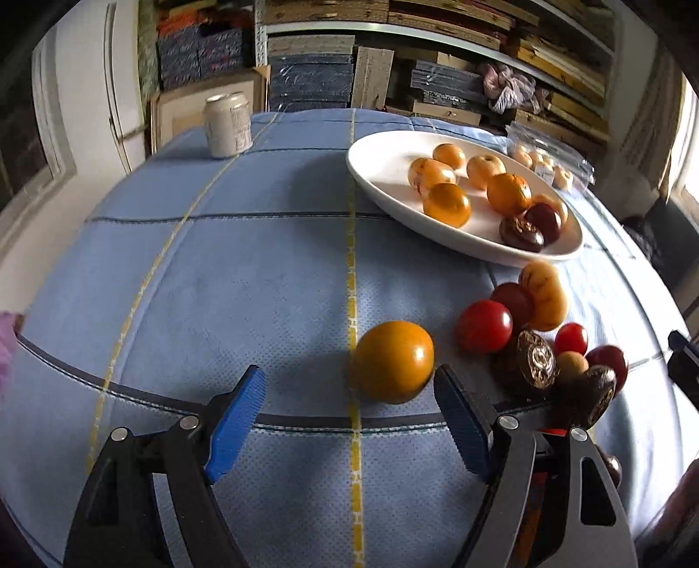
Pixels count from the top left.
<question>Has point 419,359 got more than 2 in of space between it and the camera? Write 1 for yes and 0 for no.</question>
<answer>1</answer>
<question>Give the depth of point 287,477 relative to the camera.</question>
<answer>4.0 in.</answer>
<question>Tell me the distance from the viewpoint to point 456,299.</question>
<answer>6.7 in.</answer>
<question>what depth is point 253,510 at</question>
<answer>3.4 in.</answer>
